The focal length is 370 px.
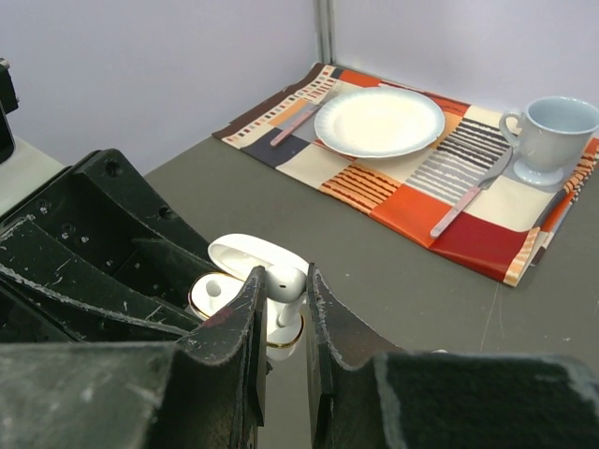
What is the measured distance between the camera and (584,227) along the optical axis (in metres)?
0.461

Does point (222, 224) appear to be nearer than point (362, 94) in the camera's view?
Yes

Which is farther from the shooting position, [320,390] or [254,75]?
[254,75]

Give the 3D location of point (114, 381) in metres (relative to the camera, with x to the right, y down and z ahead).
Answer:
(-0.016, 0.013, 0.032)

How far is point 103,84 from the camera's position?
1.864ft

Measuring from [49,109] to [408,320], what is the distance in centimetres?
57.6

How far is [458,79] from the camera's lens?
2.232ft

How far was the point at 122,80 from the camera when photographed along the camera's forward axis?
1.916ft

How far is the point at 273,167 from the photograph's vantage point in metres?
0.612

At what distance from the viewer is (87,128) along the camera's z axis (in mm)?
581

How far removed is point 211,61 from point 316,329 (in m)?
0.696

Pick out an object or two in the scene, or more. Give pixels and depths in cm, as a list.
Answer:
- tiny white earbud (285, 279): 14.6 cm

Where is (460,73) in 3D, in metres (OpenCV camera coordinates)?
(0.299, -0.285, 0.672)

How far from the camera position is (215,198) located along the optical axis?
0.581m

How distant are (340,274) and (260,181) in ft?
0.729

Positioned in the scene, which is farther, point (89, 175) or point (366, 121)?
point (366, 121)

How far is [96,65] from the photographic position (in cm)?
54.8

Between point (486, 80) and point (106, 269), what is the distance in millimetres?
691
